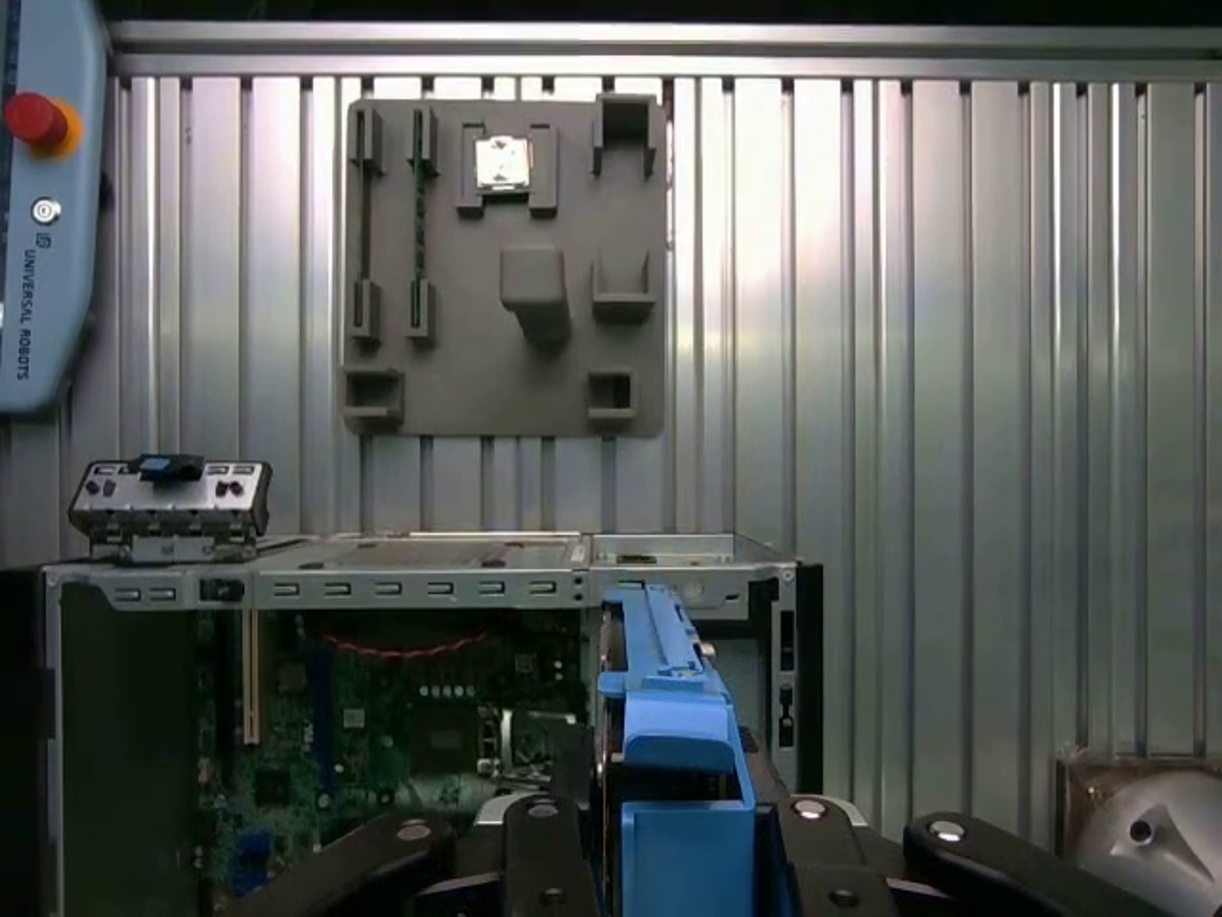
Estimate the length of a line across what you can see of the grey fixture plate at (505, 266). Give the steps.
Real size: about 21.3 cm
Edges: (503, 102), (503, 434)
Apparent size = 434 - 102 = 332 px
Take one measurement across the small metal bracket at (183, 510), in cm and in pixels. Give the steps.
Real size: about 9.1 cm
Edges: (69, 510), (266, 510)
Apparent size = 266 - 69 = 197 px
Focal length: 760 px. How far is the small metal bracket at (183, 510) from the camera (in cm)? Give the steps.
Distance from the camera = focal length * real size / apparent size = 760 * 9.1 / 197 = 35.1 cm
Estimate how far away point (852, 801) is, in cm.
49.6
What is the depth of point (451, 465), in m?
0.491
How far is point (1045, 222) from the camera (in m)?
0.502
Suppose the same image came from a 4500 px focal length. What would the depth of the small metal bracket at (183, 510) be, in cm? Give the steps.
Distance from the camera = focal length * real size / apparent size = 4500 * 9.1 / 197 = 207.9 cm
